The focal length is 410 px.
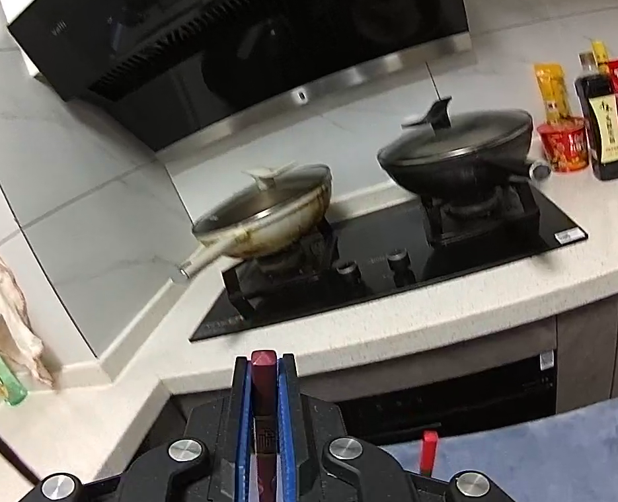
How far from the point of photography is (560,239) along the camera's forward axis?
0.59 meters

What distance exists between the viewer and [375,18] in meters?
0.80

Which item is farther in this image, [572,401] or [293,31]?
[293,31]

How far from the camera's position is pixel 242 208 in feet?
2.68

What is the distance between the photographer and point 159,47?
778mm

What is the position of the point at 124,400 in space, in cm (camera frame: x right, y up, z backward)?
(-33.0, -27.0, -65.2)

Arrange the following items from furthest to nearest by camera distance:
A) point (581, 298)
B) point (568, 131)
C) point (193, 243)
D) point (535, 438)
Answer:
point (193, 243)
point (568, 131)
point (581, 298)
point (535, 438)

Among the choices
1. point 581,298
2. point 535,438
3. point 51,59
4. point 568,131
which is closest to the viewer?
point 535,438

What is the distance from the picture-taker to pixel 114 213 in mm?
896

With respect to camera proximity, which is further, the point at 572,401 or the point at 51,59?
the point at 51,59

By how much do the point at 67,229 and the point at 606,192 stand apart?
43.60 inches

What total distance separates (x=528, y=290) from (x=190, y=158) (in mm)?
952

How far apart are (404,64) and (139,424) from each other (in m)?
0.95

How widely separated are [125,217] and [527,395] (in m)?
0.95

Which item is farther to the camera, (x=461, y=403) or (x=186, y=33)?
(x=186, y=33)

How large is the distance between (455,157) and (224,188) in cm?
72.4

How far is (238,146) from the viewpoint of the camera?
110.2cm

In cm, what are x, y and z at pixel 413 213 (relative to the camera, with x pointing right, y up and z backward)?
(24.5, 8.9, -93.7)

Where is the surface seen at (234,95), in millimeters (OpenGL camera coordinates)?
(-177, 384, -947)

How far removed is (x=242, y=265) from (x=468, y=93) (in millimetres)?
723

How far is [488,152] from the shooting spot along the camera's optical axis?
598mm

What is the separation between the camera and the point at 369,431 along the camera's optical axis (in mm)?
676

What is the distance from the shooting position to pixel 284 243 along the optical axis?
2.626 ft
